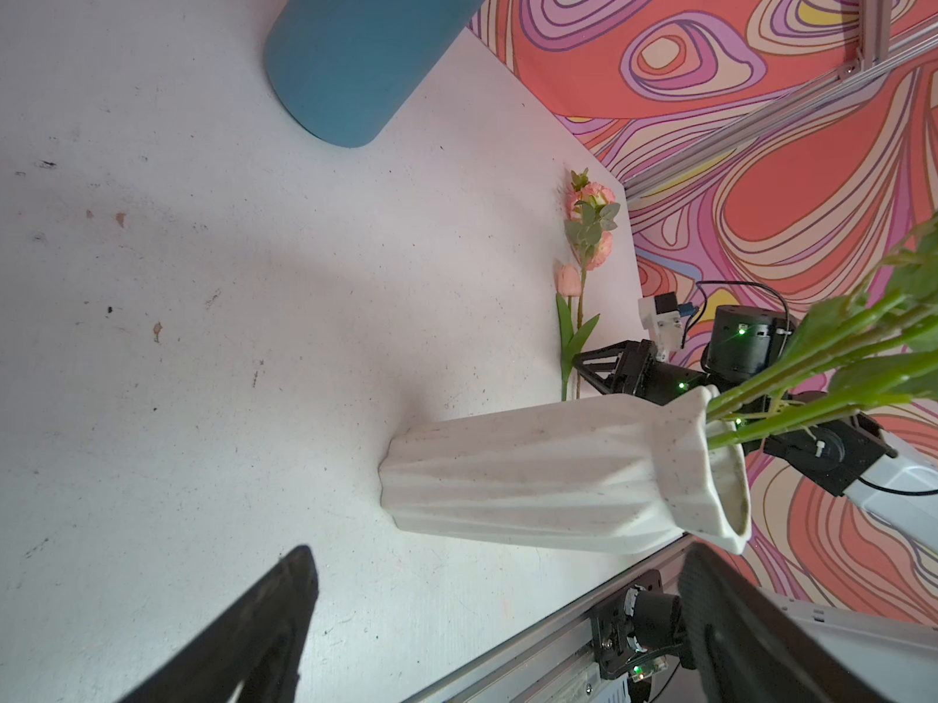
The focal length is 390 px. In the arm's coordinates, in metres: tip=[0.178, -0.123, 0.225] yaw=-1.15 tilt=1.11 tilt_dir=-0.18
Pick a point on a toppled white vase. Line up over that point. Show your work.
Toppled white vase: pixel (599, 474)
Spot straight below the gripper: (218, 532)
Error right in the image ≈ 0.097 m
Error up in the image ≈ 0.026 m
Image right, in the arm's axes = (cos(yaw), sin(yaw)) = (cos(-1.15), sin(-1.15)) = (0.408, -0.913)
Image up, in the arm's axes = (-sin(yaw), cos(yaw)) = (0.913, 0.408)
Move = error right × image right + error up × image up = 0.097 × (0.408, -0.913) + 0.026 × (0.913, 0.408) = (0.063, -0.078) m
New position = tip + move = (0.178, -0.123) + (0.063, -0.078) = (0.241, -0.201) m
Length of the move = √(0.063² + (-0.078)²) = 0.100 m
Lined up already (within 0.02 m)? 0.100 ≥ 0.02, so no
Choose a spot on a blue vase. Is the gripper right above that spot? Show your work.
Blue vase: pixel (353, 54)
Spot straight below the gripper: (218, 532)
Error right in the image ≈ -0.005 m (measured in the arm's xy plane; from this camera angle, the point appears right of the landing spot)
Error up in the image ≈ 0.286 m
Image right, in the arm's axes = (cos(yaw), sin(yaw)) = (cos(-1.15), sin(-1.15)) = (0.408, -0.913)
Image up, in the arm's axes = (-sin(yaw), cos(yaw)) = (0.913, 0.408)
Move = error right × image right + error up × image up = -0.005 × (0.408, -0.913) + 0.286 × (0.913, 0.408) = (0.259, 0.121) m
New position = tip + move = (0.178, -0.123) + (0.259, 0.121) = (0.437, -0.002) m
Length of the move = √(0.259² + 0.121²) = 0.286 m
Lined up (within 0.02 m)? 0.286 ≥ 0.02, so no
